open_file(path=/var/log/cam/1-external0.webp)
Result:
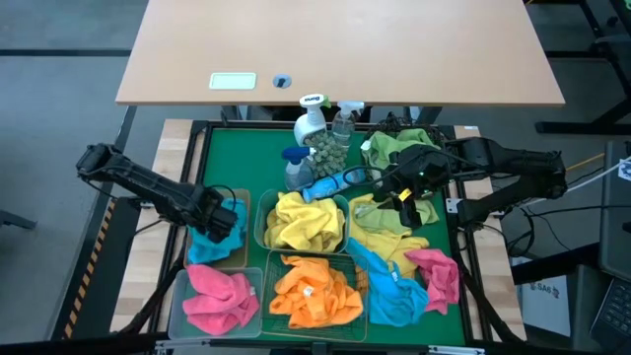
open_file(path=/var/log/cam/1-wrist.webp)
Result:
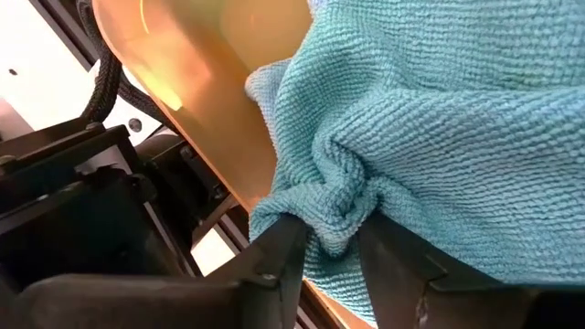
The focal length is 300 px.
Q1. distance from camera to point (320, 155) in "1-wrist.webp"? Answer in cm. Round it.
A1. approximately 10 centimeters

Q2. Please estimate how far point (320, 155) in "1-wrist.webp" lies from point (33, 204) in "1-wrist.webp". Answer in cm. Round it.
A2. approximately 7 centimeters

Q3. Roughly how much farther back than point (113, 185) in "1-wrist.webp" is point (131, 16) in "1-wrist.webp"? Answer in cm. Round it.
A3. approximately 3 centimeters

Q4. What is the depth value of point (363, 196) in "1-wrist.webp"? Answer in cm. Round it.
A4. approximately 9 centimeters

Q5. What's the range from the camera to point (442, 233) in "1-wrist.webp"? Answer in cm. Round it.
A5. approximately 9 centimeters

